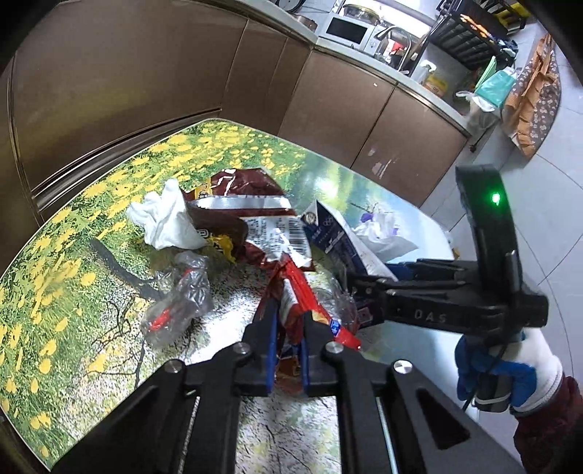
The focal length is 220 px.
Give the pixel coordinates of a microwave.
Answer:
(346, 29)

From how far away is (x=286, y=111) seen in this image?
103.8cm

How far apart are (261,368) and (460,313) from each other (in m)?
0.11

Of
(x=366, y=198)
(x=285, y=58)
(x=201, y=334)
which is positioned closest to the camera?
(x=201, y=334)

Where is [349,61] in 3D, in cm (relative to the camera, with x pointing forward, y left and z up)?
(76.4, -28.7, 86.8)

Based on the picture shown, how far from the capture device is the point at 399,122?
868 millimetres

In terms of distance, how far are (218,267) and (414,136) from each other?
1.11 m

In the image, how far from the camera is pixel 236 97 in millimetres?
593

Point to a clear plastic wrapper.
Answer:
(179, 299)

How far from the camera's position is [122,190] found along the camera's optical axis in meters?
0.21

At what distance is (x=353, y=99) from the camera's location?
884 millimetres

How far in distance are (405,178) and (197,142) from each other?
3.468ft

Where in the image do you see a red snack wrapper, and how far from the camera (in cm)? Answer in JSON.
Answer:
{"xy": [302, 299], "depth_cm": 11.1}

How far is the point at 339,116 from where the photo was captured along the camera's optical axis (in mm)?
968

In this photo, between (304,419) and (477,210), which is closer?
(477,210)

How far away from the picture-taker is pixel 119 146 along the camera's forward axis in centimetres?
31.1

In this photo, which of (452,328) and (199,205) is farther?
(199,205)

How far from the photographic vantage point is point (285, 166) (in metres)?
0.35

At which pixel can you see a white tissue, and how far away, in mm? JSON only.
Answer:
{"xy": [167, 219], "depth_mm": 151}

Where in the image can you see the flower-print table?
(91, 262)

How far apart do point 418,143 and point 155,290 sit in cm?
117.7

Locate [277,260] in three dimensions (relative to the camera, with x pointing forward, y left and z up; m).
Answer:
(0.147, 0.007, -0.010)
